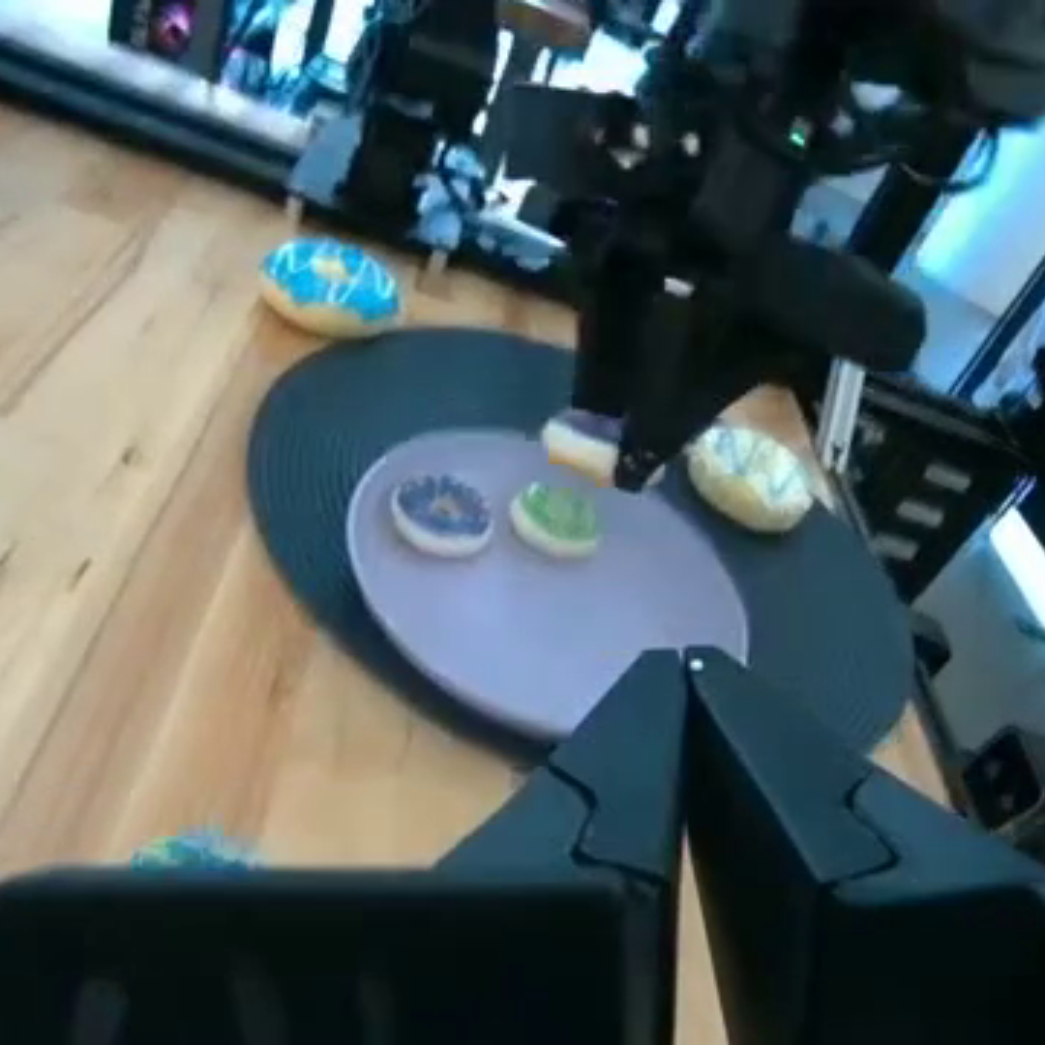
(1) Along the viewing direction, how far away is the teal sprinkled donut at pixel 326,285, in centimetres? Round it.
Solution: Approx. 56 centimetres.
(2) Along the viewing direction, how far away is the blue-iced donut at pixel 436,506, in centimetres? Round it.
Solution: Approx. 45 centimetres.
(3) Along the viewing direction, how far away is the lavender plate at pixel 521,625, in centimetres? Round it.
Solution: Approx. 43 centimetres.
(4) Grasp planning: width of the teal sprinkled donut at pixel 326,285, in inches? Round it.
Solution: Approx. 3 inches.
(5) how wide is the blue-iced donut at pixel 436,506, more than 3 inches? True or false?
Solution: False.
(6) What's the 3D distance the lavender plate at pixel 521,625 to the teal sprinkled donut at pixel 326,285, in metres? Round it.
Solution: Approx. 0.26 metres.
